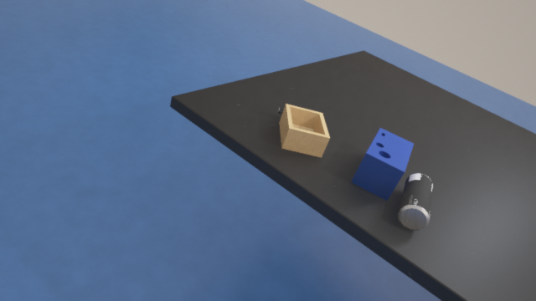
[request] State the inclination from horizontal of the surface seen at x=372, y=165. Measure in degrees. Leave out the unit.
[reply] 90
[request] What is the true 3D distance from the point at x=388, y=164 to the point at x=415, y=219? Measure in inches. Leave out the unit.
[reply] 4
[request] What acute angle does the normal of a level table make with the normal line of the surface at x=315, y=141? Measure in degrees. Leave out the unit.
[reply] 90
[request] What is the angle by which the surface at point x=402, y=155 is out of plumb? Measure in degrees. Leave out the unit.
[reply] 90
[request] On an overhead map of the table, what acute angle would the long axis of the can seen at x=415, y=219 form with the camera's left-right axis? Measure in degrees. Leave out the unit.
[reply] 65
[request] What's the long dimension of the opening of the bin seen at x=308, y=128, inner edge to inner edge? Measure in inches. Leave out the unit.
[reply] 4
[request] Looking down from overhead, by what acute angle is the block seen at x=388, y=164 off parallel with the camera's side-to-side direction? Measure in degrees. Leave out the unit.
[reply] 63
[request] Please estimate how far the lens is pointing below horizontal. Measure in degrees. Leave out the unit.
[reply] 32
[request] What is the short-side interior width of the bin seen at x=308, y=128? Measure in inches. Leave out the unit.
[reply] 3
